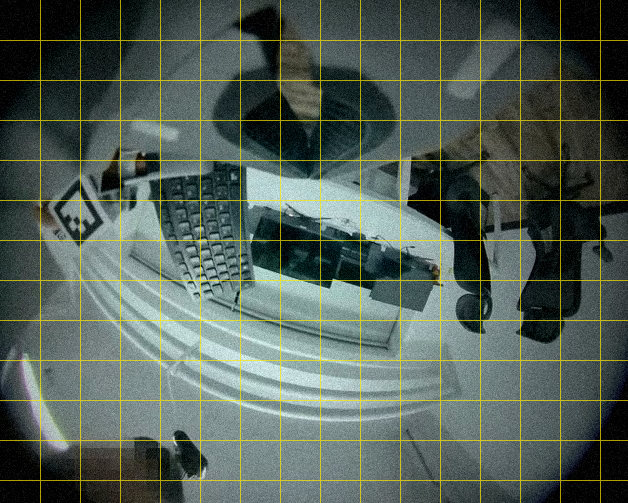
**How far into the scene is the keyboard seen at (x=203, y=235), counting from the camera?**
Roughly 0.192m.

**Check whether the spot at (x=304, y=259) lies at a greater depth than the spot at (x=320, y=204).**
Yes.

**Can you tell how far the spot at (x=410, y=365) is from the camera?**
Roughly 1.310m.

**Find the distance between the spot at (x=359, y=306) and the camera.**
Roughly 1.486m.

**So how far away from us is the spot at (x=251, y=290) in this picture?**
Roughly 1.411m.

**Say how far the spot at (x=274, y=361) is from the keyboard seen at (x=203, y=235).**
Roughly 1.368m.

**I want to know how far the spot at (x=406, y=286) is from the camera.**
Roughly 1.131m.

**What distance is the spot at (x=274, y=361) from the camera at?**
Roughly 1.119m.

